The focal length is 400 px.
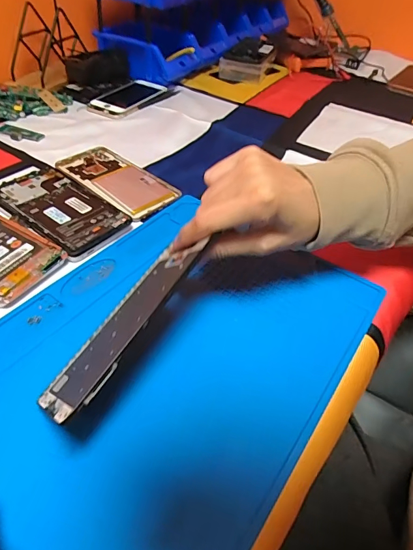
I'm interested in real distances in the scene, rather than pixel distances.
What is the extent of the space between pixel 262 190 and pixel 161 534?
0.668 ft

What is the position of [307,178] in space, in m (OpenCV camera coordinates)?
(0.074, -0.071, 0.287)

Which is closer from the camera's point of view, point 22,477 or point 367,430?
point 22,477

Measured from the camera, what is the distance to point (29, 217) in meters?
0.381

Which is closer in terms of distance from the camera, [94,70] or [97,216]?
[97,216]

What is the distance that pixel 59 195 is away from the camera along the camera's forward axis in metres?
0.411

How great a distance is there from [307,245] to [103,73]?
0.528 m

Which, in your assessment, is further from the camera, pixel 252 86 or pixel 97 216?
pixel 252 86

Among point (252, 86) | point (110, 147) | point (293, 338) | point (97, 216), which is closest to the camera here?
point (293, 338)

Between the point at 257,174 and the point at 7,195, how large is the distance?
289 mm

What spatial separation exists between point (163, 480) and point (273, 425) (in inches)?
3.12

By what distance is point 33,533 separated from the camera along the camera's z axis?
0.717ft

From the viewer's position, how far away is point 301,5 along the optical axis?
93.8 cm

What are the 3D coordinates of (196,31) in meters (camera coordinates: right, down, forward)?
(-0.019, -0.478, 0.739)

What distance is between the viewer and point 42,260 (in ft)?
1.119

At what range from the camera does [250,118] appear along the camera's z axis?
0.609m

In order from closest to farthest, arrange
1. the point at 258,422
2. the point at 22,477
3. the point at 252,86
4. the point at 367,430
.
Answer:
1. the point at 22,477
2. the point at 258,422
3. the point at 367,430
4. the point at 252,86

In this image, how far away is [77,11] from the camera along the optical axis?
0.680 meters

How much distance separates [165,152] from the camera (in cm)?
52.8

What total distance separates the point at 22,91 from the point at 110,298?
0.435m

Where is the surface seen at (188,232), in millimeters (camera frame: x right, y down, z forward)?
(-12, -29, 272)

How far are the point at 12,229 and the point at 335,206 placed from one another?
287 millimetres

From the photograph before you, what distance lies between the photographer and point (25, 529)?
21.9 centimetres
